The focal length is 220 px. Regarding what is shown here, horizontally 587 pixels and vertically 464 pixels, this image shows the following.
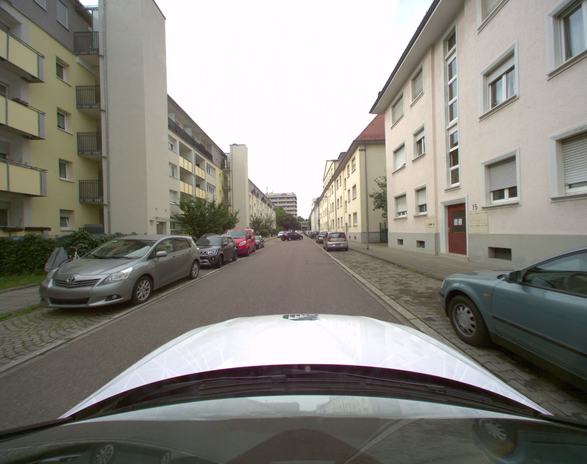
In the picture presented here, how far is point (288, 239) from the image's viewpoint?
36186 mm

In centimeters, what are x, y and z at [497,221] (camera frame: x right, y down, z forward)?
(653, -31, 717)

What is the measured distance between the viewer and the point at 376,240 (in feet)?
73.7

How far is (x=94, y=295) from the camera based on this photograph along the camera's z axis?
4.47 metres

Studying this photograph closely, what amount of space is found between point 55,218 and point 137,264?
11.3m

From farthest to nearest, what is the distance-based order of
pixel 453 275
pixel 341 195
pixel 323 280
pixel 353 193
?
1. pixel 341 195
2. pixel 353 193
3. pixel 323 280
4. pixel 453 275

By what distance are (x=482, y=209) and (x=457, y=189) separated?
170 centimetres

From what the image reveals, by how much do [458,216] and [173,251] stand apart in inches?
473

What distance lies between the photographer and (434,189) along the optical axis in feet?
34.4

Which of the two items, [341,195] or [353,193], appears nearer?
[353,193]

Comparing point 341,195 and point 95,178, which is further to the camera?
point 341,195

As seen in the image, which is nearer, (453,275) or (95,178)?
(453,275)

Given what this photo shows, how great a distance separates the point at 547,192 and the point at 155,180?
17.6 metres

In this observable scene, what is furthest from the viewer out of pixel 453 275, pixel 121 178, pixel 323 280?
pixel 121 178

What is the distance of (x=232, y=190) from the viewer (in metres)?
37.0

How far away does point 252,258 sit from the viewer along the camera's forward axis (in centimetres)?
1387

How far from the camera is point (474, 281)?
2715 mm

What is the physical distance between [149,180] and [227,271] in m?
8.69

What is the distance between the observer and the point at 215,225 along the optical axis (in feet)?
74.1

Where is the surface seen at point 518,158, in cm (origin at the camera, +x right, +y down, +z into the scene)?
(645, -207, 641)

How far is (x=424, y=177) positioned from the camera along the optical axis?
37.0ft

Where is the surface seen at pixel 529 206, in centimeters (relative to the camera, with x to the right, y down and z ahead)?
(651, -67, 617)

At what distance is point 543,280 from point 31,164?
17936mm
